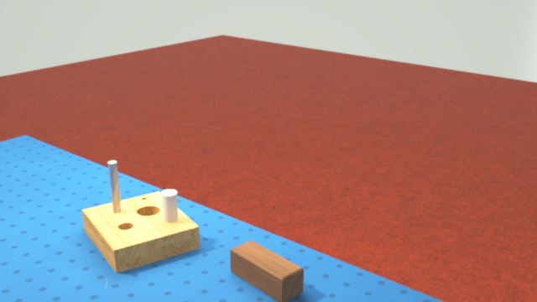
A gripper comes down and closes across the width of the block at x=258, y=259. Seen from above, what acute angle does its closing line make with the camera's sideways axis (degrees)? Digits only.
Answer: 43
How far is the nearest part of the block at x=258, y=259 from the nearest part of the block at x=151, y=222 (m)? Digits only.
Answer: 0.065
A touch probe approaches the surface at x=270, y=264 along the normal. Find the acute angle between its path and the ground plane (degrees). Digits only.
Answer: 90
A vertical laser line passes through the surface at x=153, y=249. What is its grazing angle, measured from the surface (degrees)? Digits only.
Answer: 0
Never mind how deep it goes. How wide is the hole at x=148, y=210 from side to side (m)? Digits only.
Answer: 0.028
